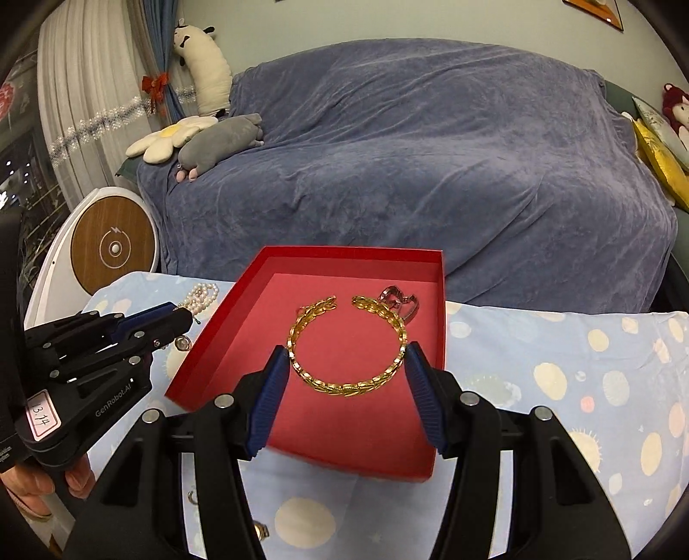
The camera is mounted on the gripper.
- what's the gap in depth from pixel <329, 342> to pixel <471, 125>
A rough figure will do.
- About 501 mm.
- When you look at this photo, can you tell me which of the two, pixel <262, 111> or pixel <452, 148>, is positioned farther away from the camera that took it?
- Pixel <262, 111>.
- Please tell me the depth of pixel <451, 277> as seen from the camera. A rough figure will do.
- About 706 mm.
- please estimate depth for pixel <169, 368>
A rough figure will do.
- About 275 mm.
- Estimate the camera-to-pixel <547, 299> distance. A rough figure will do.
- About 613 mm.
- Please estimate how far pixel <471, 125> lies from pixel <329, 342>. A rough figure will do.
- About 952 mm.
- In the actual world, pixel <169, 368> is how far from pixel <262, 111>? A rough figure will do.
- About 1367 mm.
